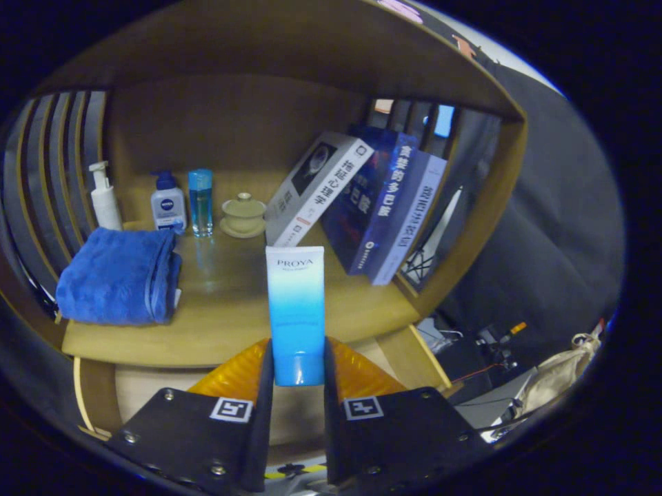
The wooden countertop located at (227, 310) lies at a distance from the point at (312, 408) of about 0.222 m.
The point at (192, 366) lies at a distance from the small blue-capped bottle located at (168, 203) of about 0.299 m.
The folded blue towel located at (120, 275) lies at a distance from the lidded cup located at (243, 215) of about 0.225 m.
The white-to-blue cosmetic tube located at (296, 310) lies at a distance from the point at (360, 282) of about 0.247 m.
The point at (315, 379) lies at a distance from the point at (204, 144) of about 0.430 m.
